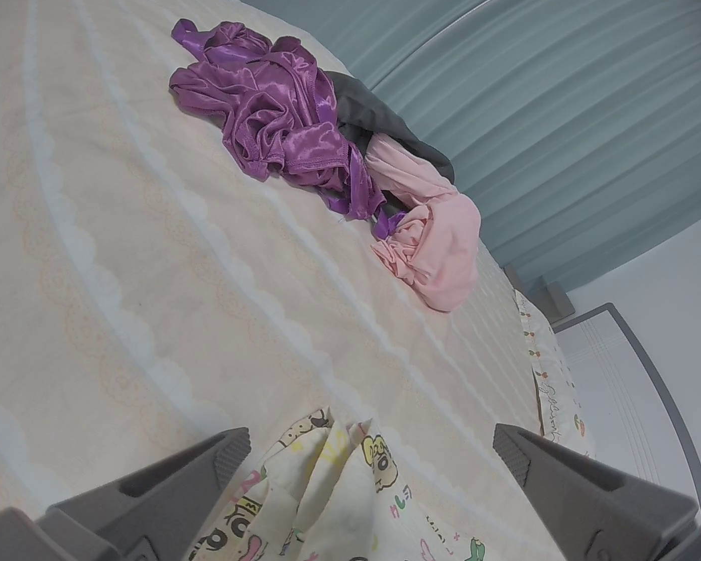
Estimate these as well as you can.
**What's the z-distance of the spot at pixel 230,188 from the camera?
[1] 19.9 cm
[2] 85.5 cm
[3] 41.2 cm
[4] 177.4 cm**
1

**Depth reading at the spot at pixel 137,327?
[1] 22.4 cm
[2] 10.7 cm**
2

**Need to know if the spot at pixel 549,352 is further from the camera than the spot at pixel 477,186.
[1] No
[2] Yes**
1

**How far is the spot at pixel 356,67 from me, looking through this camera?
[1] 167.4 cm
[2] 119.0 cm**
2

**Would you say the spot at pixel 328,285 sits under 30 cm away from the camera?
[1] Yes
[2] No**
1

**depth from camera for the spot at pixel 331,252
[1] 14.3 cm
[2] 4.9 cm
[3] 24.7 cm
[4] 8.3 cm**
3

